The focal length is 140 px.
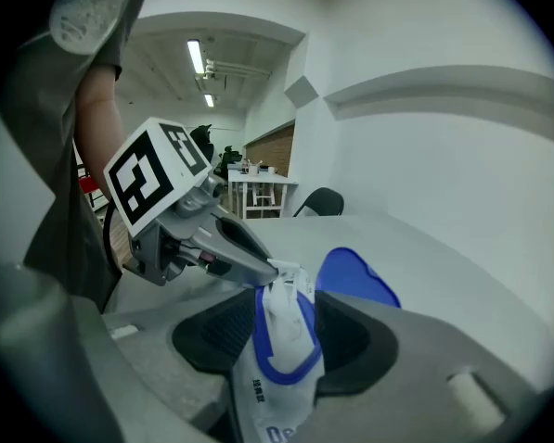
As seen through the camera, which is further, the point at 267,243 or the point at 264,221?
the point at 264,221

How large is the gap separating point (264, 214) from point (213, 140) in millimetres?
4331

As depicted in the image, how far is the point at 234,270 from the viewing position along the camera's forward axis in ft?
0.418

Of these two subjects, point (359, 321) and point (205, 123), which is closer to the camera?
point (359, 321)

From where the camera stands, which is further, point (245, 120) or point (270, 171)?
point (245, 120)

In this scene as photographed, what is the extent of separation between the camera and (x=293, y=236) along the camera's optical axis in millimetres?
342

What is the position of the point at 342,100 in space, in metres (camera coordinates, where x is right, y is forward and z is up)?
(0.467, 0.766, 0.891)

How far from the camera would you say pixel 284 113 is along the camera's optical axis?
5.121ft

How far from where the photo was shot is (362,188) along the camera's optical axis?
0.784m

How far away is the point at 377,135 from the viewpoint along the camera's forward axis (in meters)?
0.622

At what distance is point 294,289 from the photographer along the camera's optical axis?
0.165m

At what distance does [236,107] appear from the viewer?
4273 mm

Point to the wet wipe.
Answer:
[285,276]

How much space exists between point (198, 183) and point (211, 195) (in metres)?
0.018

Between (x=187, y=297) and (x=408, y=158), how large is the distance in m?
0.926

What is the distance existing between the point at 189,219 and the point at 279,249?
0.205 meters

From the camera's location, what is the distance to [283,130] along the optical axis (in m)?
1.955

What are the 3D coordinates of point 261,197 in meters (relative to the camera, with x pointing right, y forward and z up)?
(-0.142, 1.239, 0.211)

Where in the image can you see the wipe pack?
(273, 418)
